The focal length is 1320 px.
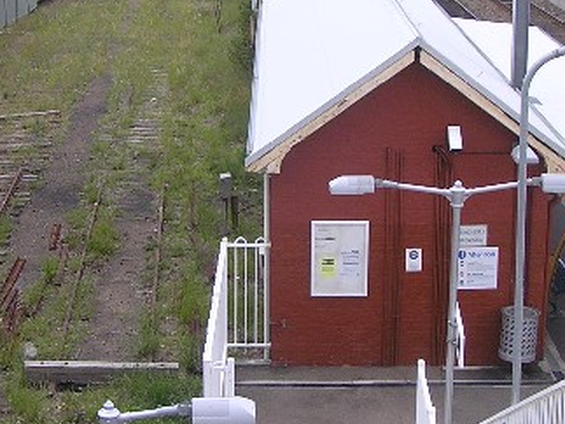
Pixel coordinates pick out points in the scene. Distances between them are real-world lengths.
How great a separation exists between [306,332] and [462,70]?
3.69 m

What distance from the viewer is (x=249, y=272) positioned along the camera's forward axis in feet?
66.0

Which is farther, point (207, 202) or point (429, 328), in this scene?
point (207, 202)

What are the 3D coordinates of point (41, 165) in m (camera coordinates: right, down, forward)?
(-4.87, -0.94, 26.56)

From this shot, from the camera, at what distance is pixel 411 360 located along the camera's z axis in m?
16.1

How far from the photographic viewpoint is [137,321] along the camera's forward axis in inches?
717

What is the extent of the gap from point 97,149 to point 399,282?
1317 cm

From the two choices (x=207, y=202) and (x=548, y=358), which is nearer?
(x=548, y=358)

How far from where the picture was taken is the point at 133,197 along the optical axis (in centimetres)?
2451

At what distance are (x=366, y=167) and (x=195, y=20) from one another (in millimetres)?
30359

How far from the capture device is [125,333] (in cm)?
1778

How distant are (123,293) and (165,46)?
853 inches

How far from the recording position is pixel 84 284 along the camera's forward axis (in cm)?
1971

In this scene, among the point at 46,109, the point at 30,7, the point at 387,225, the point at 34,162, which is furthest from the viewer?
the point at 30,7

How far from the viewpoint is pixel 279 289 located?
626 inches

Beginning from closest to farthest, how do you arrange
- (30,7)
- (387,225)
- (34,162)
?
(387,225)
(34,162)
(30,7)

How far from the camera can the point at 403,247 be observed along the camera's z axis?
51.5 feet

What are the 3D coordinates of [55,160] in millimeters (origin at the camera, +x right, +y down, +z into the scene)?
(-4664, -1059, 26974)

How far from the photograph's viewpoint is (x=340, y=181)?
39.3 ft

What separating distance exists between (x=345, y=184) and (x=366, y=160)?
3.61m

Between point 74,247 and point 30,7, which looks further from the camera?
point 30,7

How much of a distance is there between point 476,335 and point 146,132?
585 inches

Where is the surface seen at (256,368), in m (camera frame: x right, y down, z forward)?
(-0.32, 1.91, 16.13)
